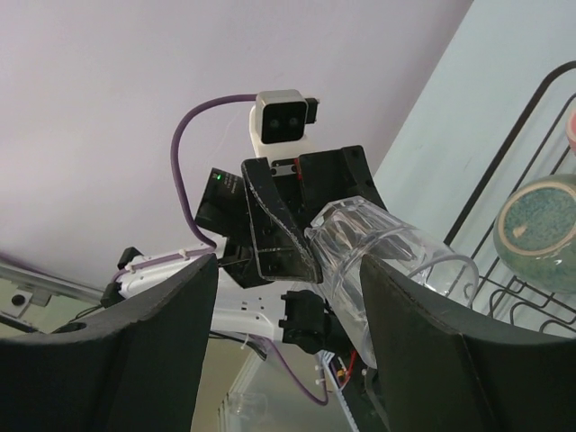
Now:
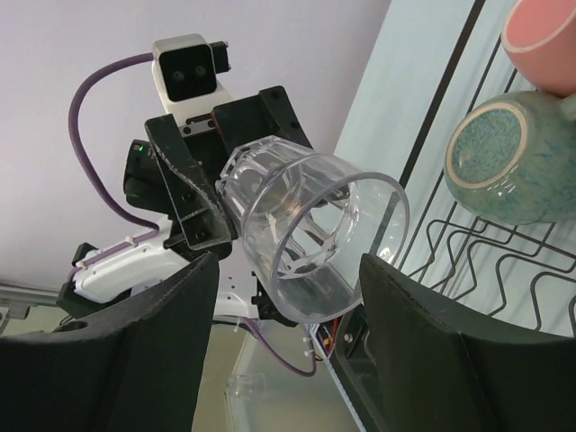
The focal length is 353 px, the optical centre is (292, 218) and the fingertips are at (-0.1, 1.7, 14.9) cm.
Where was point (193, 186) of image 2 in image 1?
[284, 228]
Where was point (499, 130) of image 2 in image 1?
[554, 207]
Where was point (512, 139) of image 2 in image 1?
[567, 217]
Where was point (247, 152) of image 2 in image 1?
[339, 209]
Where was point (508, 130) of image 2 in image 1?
[564, 208]
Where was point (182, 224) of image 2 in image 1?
[258, 255]
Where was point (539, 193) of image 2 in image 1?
out of view
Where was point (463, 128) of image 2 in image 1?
[517, 198]
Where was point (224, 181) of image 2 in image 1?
[315, 230]
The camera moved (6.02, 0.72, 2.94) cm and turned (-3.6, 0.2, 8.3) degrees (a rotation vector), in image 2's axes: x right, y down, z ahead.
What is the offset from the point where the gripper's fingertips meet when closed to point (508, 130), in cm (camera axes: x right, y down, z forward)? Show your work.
In image 1: (564, 208)
Lens distortion: small
Without the rotation = (564, 208) rotated by (3.6, -0.2, -8.3) degrees = (558, 147)
Parallax in x = 558 - 508 = 50 px
Pixels from centre = 558 - 292 = 266 px
Depth = (focal length * move right - pixels from centre * move ahead) / parallax = (353 * 6.02 - 266 * 2.94) / 50 = (2125.06 - 782.04) / 50 = 1343.02 / 50 = 26.9 cm
Right of the camera ≈ 16.7 cm
Down from the camera ≈ -6.8 cm
Offset = (right, down, depth) - fingertips = (16.7, -6.8, 26.9) - (-0.1, 1.7, 14.9) = (16.8, -8.5, 12.0) cm
If I closed now, would that point be between the fingertips? no
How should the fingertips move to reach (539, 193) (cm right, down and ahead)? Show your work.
In image 1: out of view, so can't triangulate
Depth by eye ≈ 24.7 cm
Right of the camera ≈ 17.6 cm
Down from the camera ≈ -1.8 cm
Offset = (right, down, depth) - fingertips = (17.6, -1.8, 24.7) - (-0.1, 1.7, 14.9) = (17.7, -3.5, 9.8) cm
If I closed now, would that point be between the fingertips? no
